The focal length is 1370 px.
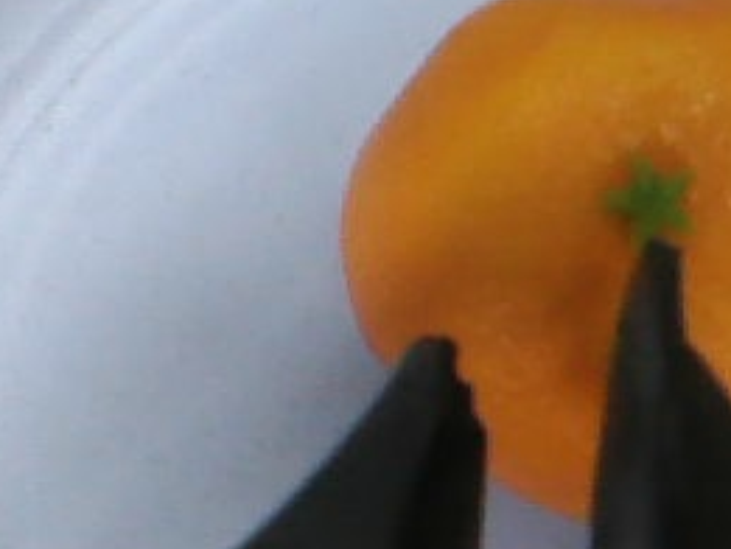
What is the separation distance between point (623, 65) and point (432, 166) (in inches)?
0.98

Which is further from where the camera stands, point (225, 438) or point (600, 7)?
point (225, 438)

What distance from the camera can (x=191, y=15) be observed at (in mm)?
221

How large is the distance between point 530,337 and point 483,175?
19 millimetres

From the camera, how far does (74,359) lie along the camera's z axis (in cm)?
21.6

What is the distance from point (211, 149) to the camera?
0.219 m

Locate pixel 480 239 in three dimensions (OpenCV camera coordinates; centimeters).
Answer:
(1.3, -0.4, 15.4)

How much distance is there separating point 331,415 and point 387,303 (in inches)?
2.04

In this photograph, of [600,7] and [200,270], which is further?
[200,270]

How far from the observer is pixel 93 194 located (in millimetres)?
219

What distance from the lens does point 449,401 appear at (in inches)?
4.44

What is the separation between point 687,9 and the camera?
0.158 meters

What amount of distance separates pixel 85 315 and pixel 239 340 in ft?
0.075

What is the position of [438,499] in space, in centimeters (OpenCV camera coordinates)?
(0.5, 1.6, 10.4)

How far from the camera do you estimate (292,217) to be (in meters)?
0.217

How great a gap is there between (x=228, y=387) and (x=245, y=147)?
37 millimetres

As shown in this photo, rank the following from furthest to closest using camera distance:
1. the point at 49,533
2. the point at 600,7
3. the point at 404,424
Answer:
the point at 49,533, the point at 600,7, the point at 404,424

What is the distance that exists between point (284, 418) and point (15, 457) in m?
0.038

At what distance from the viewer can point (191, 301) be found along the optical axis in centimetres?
21.7

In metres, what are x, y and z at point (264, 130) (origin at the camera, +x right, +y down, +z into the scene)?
(-0.016, -0.023, 0.219)

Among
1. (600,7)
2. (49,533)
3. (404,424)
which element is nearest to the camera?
(404,424)

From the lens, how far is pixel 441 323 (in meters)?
0.159
